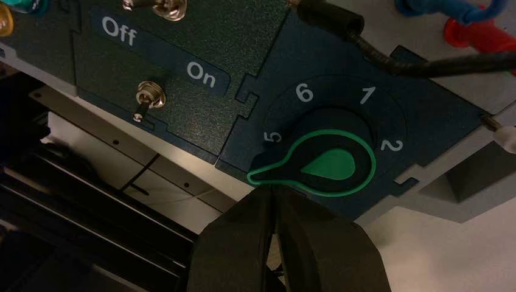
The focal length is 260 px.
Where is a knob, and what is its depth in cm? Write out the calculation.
Location: (151, 100)
Edges: (137, 100), (164, 105)
Size in pixels = √((164 − 137)² + (105 − 100)²) = 27 px
Real size ≈ 1.5 cm
Depth = focal length × real size ÷ size in pixels = 260 × 1.5 ÷ 27 = 14.4 cm
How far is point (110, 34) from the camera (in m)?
0.132
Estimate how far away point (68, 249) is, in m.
0.305
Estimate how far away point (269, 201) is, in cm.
11.8
